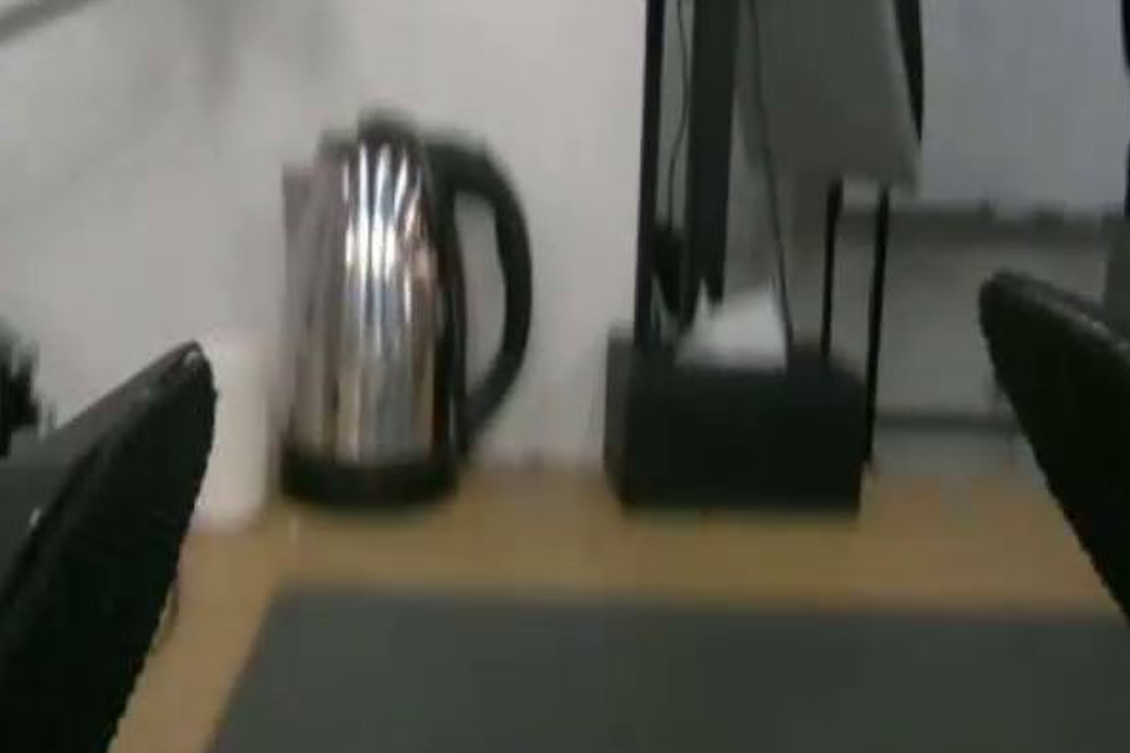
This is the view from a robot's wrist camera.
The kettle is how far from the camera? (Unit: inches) Looks like 28.2 inches.
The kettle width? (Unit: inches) 8.0 inches, roughly.
